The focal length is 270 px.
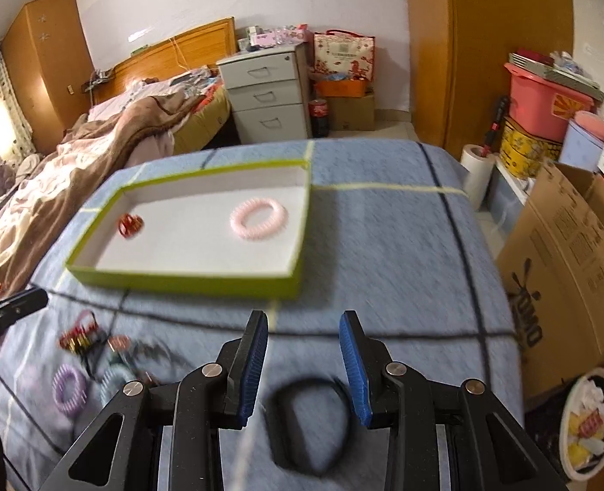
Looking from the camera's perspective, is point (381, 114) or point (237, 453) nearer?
point (237, 453)

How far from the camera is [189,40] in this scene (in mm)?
1243

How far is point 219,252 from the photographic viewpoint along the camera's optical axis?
240mm

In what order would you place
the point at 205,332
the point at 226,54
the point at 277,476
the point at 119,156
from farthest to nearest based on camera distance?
the point at 226,54
the point at 119,156
the point at 205,332
the point at 277,476

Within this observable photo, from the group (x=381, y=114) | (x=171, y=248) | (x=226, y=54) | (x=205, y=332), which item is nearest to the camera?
(x=205, y=332)

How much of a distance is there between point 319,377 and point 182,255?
17.4 cm

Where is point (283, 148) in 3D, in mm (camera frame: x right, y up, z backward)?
(-25, 136, -359)

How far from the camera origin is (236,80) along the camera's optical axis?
1.111 meters

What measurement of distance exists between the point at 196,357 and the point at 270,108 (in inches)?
51.92

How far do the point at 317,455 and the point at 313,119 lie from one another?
59.45 inches

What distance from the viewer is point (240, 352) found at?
3.32 inches

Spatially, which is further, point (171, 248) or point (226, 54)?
point (226, 54)

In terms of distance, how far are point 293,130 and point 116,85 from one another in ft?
5.340

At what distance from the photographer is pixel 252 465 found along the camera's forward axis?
0.118 metres

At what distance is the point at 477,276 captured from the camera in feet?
0.601

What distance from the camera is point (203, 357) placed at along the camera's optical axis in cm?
17.2

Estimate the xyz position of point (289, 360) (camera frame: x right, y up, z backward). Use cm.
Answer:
(-0.8, -7.5, -16.5)

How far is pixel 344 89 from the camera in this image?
1302mm

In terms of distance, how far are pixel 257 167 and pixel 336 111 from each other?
4.403 feet

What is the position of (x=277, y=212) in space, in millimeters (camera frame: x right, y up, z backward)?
(-25, 32, -261)

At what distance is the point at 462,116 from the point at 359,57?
76.6cm

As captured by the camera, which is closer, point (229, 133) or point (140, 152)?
point (140, 152)

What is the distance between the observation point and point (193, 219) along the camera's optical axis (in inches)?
11.02
